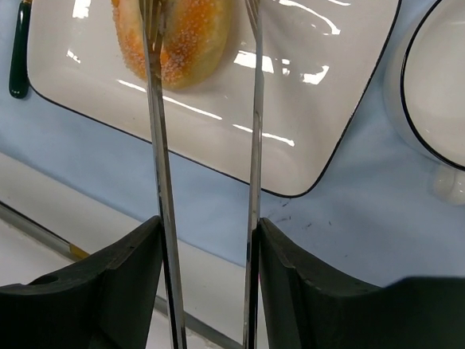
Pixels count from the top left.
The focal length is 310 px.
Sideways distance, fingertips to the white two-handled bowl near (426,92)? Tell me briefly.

Maybe 13.2 centimeters to the right.

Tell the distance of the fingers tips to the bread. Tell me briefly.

The bread is 13.0 centimeters away.

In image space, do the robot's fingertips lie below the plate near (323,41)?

Yes.

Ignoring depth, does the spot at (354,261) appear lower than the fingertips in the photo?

Yes.

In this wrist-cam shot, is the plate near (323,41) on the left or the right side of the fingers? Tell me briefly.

I'm going with right.

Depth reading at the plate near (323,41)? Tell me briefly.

That's 19.7 centimeters.

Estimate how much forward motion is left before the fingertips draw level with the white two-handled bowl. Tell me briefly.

8.6 centimeters along the approach axis.

